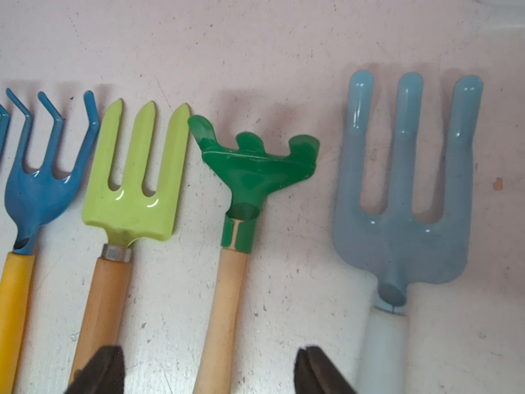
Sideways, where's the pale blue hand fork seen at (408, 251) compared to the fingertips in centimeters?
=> Something like 9.9 centimetres right.
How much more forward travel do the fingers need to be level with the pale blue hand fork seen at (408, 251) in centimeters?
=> Estimated 7.2 centimetres.
